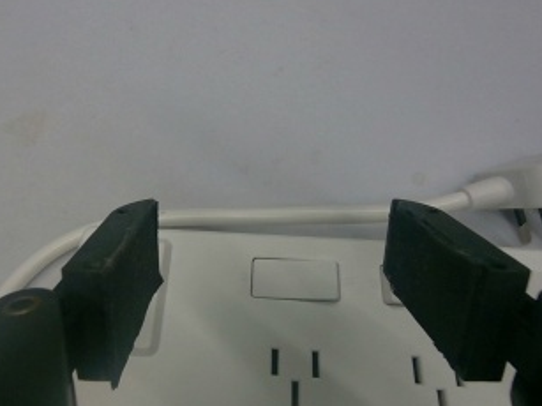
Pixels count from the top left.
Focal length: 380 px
**Question:** does the spot at pixel (530, 253) sit further than 6 cm away from the lens
**Answer:** yes

**Question:** what's the real distance the spot at pixel (152, 362) to the spot at pixel (530, 253)
(Unit: cm) A rough figure will do.
**Answer:** 13 cm

**Question:** Quick sanity check: the spot at pixel (253, 105) more than 46 cm out from the camera?
**Answer:** no

**Question:** From where this photo was taken, how far away is the spot at pixel (207, 136)? (Unit: cm) A rough figure will do.
**Answer:** 19 cm

**Question:** Which one is closer up, the spot at pixel (422, 75) or the spot at pixel (152, 362)?
**Answer:** the spot at pixel (152, 362)

**Question:** How far into the scene is the spot at pixel (115, 249), counting from the camera? (Unit: cm) A rough figure will do.
**Answer:** 7 cm

**Question:** The spot at pixel (60, 50) is how far from the camera? (Unit: cm) A rough figure will do.
**Answer:** 20 cm

